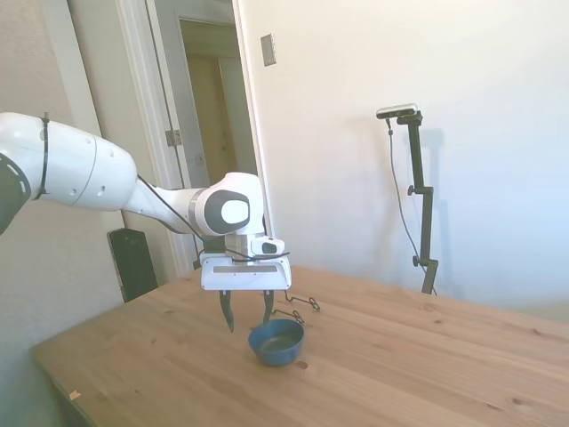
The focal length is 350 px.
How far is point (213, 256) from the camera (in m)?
0.77
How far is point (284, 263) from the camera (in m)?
0.74
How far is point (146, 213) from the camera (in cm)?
67.2
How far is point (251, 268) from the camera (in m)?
0.76
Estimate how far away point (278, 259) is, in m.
0.74
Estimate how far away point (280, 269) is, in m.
0.75
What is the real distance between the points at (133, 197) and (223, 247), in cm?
22.2
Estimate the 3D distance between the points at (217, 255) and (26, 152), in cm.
41.8
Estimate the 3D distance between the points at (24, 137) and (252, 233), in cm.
42.2
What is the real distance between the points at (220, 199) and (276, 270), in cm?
20.6
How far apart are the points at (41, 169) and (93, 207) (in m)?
0.09
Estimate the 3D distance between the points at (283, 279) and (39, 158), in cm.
48.6
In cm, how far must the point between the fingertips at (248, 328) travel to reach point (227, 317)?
5.5
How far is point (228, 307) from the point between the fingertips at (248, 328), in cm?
6.8
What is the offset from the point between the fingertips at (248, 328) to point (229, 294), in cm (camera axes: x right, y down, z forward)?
-4.0, -8.0, -1.2
